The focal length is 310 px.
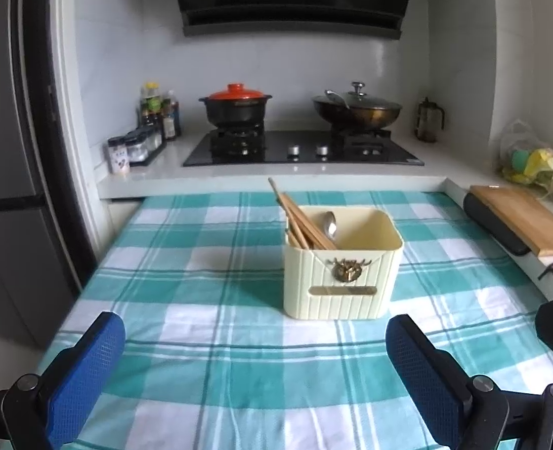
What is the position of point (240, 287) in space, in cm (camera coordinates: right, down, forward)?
(-5.9, 10.4, 51.4)

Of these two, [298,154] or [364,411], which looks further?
[298,154]

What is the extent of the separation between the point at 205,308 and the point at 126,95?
90.1 cm

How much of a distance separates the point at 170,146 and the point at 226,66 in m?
0.429

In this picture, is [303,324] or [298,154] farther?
[298,154]

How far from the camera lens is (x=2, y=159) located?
2.212 ft

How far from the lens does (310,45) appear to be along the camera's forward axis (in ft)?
3.794

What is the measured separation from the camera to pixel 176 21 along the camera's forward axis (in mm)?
1069

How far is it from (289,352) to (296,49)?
118.6 centimetres

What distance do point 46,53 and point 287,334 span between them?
2.762 feet

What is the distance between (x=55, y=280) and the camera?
2.894ft

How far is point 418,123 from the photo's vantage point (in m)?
1.241

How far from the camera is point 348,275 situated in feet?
1.310

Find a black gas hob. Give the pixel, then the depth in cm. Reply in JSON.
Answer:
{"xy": [301, 149], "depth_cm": 101.4}

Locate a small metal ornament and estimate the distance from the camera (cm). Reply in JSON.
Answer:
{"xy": [349, 268], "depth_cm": 39.5}

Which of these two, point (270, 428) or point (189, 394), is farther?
point (189, 394)

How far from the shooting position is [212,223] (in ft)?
2.309

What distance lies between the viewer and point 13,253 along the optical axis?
0.833m

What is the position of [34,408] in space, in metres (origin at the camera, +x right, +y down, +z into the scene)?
(-0.060, 0.047, 0.050)

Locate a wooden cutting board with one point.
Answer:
[524,220]

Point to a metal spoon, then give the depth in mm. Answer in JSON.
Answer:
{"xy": [328, 223], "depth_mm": 493}
